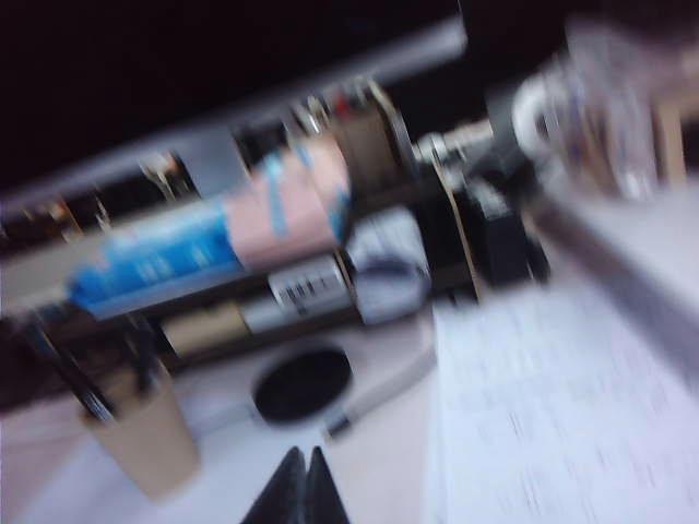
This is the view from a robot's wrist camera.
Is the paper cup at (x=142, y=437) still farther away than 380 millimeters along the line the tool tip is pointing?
No
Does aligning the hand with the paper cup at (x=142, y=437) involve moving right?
No
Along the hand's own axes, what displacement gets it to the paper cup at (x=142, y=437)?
163 millimeters to the left, 242 millimeters down, 197 millimeters forward
